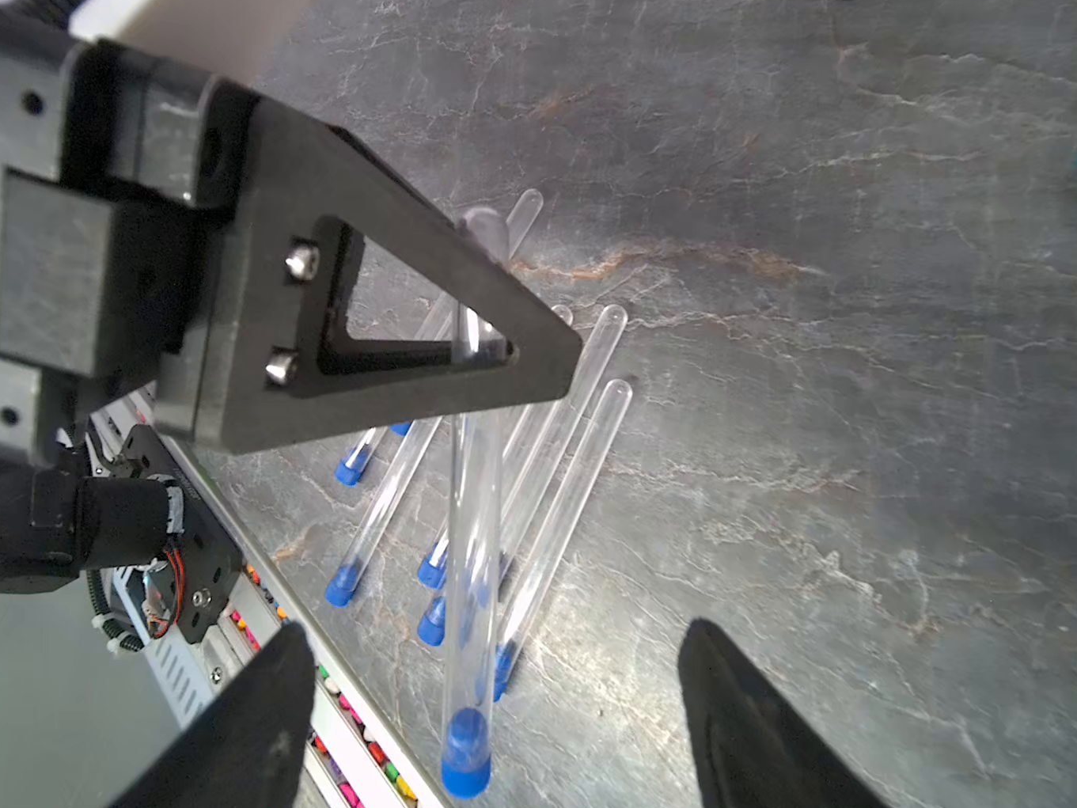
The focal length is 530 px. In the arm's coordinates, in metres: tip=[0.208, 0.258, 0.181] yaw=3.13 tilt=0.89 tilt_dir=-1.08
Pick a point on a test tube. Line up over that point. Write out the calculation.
Test tube: pixel (533, 580)
Spot straight below the gripper: (689, 580)
Offset right in the picture ~ -0.077 m
Offset up in the picture ~ -0.005 m
Picture right, in the arm's axes = (cos(yaw), sin(yaw)) = (cos(3.13), sin(3.13)) = (-1.000, 0.012)
Picture up, in the arm's axes = (-sin(yaw), cos(yaw)) = (-0.012, -1.000)
Move = offset right * picture right + offset up * picture up = -0.077 * (-1.000, 0.012) + (-0.005) * (-0.012, -1.000) = (0.077, 0.004) m
Goal = tip + move = (0.208, 0.258) + (0.077, 0.004) = (0.285, 0.262) m
Length of the move = sqrt(0.077**2 + 0.004**2) = 0.077 m
Lined up before the move (within 0.02 m)? 0.077 >= 0.02, so no
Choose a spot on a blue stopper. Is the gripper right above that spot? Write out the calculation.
Blue stopper: pixel (343, 583)
Spot straight below the gripper: (689, 580)
Offset right in the picture ~ -0.198 m
Offset up in the picture ~ -0.012 m
Picture right, in the arm's axes = (cos(yaw), sin(yaw)) = (cos(3.13), sin(3.13)) = (-1.000, 0.012)
Picture up, in the arm's axes = (-sin(yaw), cos(yaw)) = (-0.012, -1.000)
Move = offset right * picture right + offset up * picture up = -0.198 * (-1.000, 0.012) + (-0.012) * (-0.012, -1.000) = (0.198, 0.010) m
Goal = tip + move = (0.208, 0.258) + (0.198, 0.010) = (0.406, 0.268) m
Length of the move = sqrt(0.198**2 + 0.010**2) = 0.198 m
Lined up (within 0.02 m)? 0.198 >= 0.02, so no
